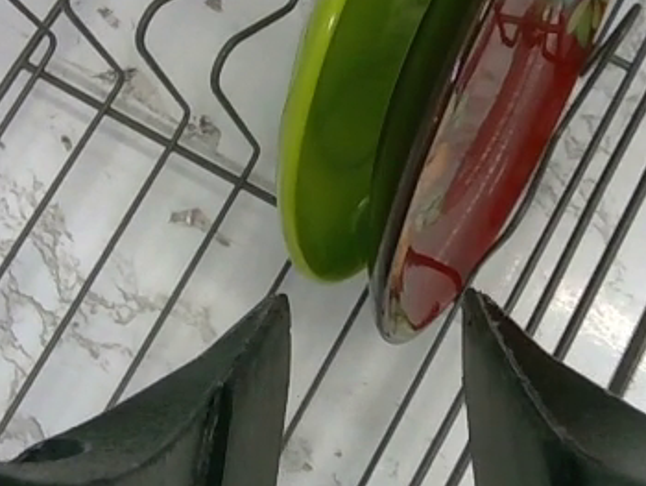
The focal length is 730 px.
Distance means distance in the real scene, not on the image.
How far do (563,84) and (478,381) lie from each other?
166mm

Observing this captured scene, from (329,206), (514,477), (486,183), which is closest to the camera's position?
(514,477)

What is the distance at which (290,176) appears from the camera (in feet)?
0.54

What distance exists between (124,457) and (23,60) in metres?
0.27

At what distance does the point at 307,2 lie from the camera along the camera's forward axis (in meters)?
0.30

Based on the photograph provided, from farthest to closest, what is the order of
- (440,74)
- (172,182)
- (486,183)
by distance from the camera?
(172,182) > (486,183) > (440,74)

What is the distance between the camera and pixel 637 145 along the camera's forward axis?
27.7 cm

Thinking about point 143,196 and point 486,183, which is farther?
point 143,196

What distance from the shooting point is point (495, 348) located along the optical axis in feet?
0.36

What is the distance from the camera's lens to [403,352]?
274 millimetres

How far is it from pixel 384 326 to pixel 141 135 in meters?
0.16

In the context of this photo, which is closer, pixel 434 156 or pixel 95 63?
pixel 434 156

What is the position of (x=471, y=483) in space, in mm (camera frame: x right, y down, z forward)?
(55, 88, 264)

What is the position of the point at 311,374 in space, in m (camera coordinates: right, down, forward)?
(-0.004, 0.049, 0.277)

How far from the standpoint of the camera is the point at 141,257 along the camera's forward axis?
29.3 cm

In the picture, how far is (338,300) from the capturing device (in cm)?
28.0

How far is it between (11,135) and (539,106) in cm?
21.3

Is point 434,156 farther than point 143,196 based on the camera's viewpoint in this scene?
No

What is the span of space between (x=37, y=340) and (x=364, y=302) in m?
0.13

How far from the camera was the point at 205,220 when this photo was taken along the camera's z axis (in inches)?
11.50

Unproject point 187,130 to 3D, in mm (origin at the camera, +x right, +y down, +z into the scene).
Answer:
(-55, -46, 300)

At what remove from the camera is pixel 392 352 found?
0.900 ft

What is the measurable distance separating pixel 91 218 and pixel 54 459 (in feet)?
0.78
